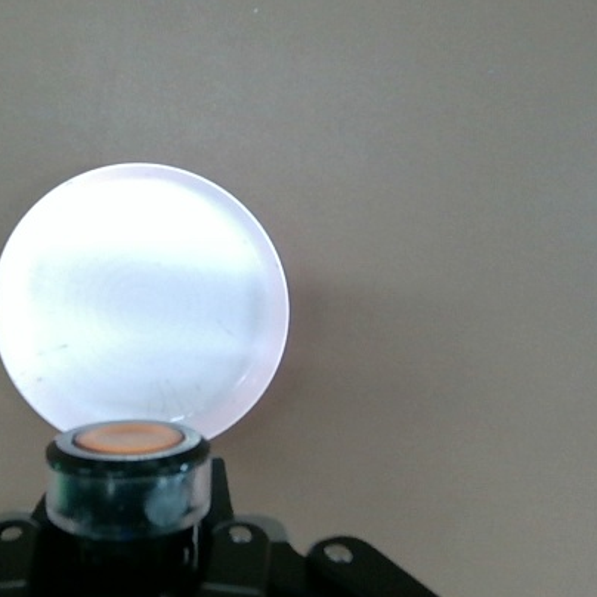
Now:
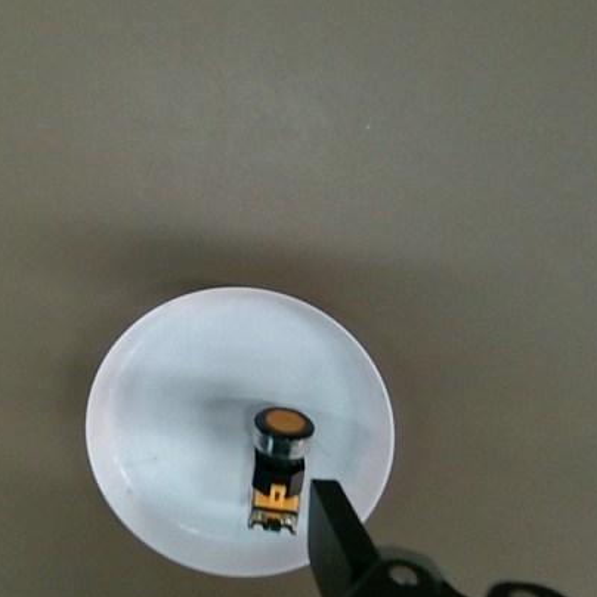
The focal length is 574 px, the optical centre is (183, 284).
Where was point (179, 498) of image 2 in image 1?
[89, 384]
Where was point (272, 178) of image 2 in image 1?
[170, 61]
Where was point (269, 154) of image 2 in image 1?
[167, 38]
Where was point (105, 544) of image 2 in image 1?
[18, 437]
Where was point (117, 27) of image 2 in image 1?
out of view
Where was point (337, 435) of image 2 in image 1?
[238, 311]
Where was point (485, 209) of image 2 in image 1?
[368, 89]
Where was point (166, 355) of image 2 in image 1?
[72, 238]
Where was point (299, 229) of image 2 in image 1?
[197, 112]
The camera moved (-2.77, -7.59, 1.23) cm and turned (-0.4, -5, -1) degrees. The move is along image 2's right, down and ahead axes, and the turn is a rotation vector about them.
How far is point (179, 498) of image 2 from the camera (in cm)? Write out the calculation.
In image 1: (89, 384)
Lens distortion: small
Without the rotation = (89, 384) rotated by (0.4, 5, 1) degrees = (138, 378)
Disparity in y = 378 - 498 = -120 px
Pixels from centre = 378 - 284 = 94 px
Depth = (focal length × move down - pixels from centre × move ahead) / disparity = (574 × (-7.59) - 94 × 1.23) / (-120) = (-4356.66 - 115.62) / (-120) = -4472.28 / (-120) = 37.3 cm
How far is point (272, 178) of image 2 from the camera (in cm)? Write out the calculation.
In image 1: (170, 61)
Lens distortion: small
Without the rotation = (170, 61) rotated by (0.4, 5, 1) degrees = (224, 56)
Disparity in y = 56 - 178 = -122 px
Pixels from centre = 56 - 284 = -228 px
Depth = (focal length × move down - pixels from centre × move ahead) / disparity = (574 × (-7.59) - (-228) × 1.23) / (-122) = (-4356.66 - (-280.44)) / (-122) = -4076.22 / (-122) = 33.4 cm
